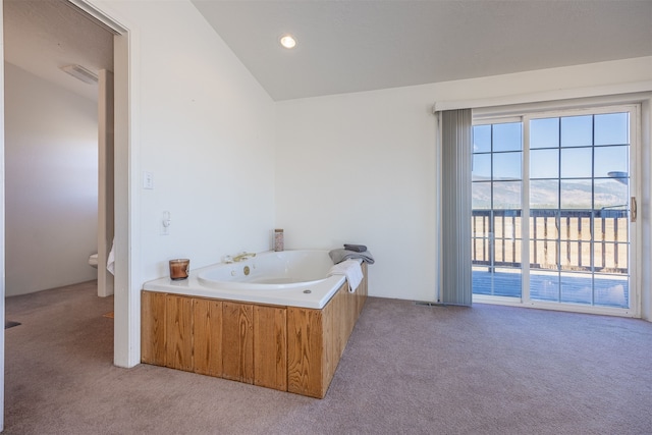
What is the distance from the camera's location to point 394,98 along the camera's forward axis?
2.87 metres

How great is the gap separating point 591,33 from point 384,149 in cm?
179

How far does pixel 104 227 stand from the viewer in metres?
2.37

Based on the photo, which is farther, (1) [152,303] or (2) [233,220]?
(2) [233,220]

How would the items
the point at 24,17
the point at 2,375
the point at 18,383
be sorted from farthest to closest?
1. the point at 24,17
2. the point at 18,383
3. the point at 2,375

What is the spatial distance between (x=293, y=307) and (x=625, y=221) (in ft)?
10.4

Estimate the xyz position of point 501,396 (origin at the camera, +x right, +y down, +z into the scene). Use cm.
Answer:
(89, 90, 132)

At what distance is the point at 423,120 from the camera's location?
9.14ft

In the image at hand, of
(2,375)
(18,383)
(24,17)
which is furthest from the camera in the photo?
(24,17)

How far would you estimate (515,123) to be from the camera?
2686 mm

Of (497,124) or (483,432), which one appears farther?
(497,124)

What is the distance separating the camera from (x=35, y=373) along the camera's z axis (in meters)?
1.48

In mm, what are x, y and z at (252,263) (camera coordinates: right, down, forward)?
(-712, 442, 2527)

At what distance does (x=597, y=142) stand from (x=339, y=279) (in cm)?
284

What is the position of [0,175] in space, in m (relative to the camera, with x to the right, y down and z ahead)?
(-1.33, -0.17, 1.07)

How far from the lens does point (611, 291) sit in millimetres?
2480

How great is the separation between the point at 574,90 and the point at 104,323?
4.52 metres

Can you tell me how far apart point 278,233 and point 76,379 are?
1.99m

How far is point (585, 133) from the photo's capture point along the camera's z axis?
8.29ft

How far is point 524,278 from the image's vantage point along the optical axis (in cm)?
264

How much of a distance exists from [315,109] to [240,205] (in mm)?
1455

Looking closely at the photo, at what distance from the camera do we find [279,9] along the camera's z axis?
195 cm
